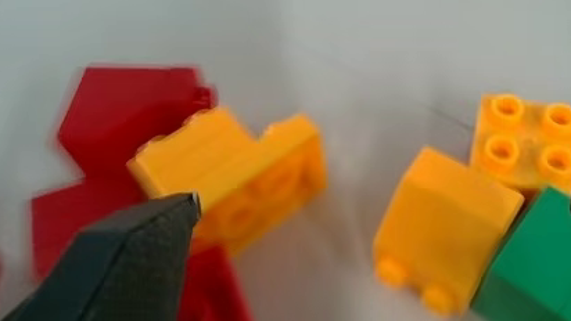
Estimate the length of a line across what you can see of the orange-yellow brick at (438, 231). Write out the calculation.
Real span: about 2.7 cm
Edge pixels: (388, 205), (490, 258)
Span in the image = sqrt((490 - 388)^2 + (258 - 205)^2) = 115 px
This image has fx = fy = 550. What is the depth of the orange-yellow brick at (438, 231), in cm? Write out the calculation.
Distance from the camera = focal length * real span / span in the image = 550 * 2.7 / 115 = 12.9 cm
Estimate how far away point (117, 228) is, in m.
0.076
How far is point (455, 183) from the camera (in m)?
0.133
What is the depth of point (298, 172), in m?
0.149
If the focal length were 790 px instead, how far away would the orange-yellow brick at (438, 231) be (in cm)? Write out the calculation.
Distance from the camera = focal length * real span / span in the image = 790 * 2.7 / 115 = 18.5 cm
